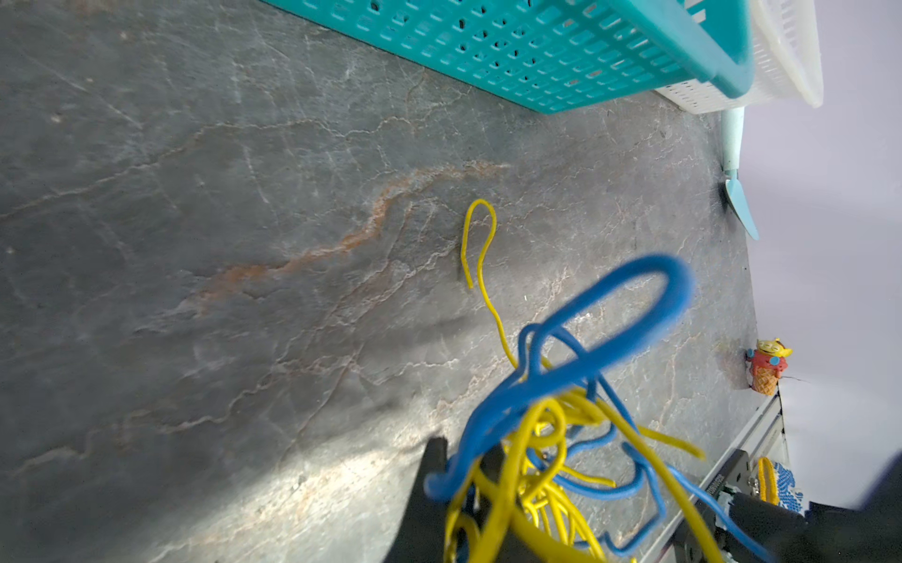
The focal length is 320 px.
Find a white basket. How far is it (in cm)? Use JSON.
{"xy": [790, 79], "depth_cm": 25.3}
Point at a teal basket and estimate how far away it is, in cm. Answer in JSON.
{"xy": [559, 55], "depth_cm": 14.7}
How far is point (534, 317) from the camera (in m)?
0.210
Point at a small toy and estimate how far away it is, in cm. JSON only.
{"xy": [768, 364], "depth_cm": 42.5}
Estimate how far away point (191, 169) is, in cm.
11.5
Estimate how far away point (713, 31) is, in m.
0.169
